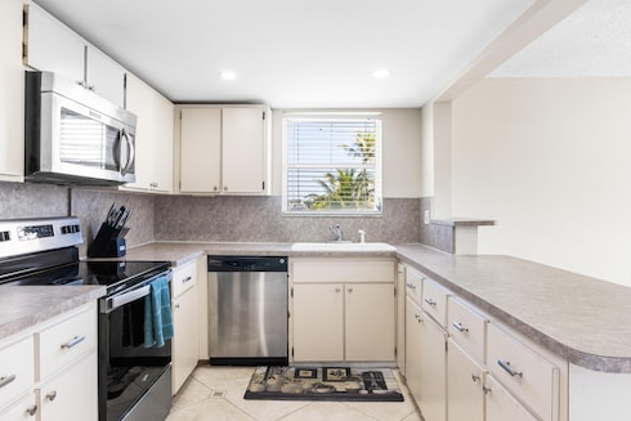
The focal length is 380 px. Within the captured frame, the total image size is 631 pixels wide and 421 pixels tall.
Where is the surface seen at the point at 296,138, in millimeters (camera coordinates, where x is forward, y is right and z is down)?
(3716, -185, -704)

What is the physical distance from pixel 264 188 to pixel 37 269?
1773 millimetres

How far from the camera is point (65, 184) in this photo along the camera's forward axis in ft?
7.13

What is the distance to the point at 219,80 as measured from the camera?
279 centimetres

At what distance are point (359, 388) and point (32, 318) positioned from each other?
2168 millimetres

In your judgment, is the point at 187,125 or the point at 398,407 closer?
the point at 398,407

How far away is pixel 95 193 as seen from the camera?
2.61 meters

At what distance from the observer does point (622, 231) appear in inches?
135

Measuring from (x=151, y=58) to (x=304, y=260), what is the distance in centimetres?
177

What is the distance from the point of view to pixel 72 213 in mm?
2351

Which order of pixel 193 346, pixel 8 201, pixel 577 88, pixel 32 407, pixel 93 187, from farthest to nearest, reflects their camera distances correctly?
pixel 577 88 > pixel 193 346 > pixel 93 187 > pixel 8 201 > pixel 32 407

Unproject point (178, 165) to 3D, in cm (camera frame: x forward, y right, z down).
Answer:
(332, -121, -40)

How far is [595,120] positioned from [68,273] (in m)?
4.16

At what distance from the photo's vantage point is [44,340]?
1260 mm

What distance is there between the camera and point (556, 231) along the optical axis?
3419mm

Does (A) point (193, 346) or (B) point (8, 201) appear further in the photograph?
(A) point (193, 346)

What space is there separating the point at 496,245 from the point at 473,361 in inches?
84.5

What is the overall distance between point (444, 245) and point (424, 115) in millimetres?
1297

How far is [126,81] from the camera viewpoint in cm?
245

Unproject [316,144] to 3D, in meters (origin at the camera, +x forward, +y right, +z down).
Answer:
(3.72, 0.00, -0.64)

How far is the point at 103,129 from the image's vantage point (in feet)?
6.67

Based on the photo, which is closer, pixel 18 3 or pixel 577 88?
pixel 18 3

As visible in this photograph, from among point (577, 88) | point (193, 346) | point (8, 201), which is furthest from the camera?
point (577, 88)
